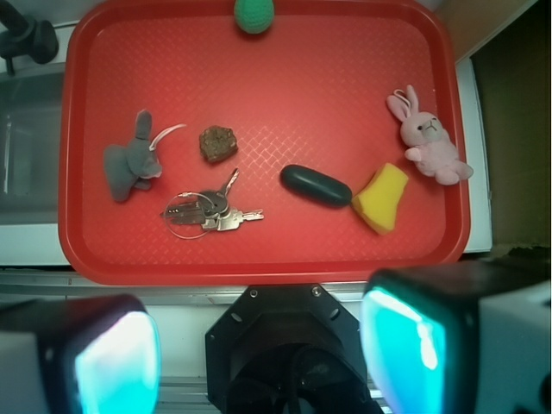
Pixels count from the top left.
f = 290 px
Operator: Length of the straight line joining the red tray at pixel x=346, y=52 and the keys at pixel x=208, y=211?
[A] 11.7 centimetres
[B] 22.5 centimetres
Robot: [B] 22.5 centimetres
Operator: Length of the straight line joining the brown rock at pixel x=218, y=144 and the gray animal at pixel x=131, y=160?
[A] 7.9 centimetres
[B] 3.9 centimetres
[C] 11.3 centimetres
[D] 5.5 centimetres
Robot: [A] 7.9 centimetres
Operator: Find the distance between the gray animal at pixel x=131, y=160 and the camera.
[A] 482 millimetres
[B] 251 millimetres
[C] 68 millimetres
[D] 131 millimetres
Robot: [B] 251 millimetres
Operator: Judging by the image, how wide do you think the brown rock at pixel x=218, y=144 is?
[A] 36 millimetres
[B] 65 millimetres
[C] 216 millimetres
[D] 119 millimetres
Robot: [A] 36 millimetres
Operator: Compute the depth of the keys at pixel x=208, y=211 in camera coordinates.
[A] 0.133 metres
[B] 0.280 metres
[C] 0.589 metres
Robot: [B] 0.280 metres
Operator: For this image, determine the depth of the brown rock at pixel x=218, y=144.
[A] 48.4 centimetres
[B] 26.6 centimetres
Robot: [B] 26.6 centimetres
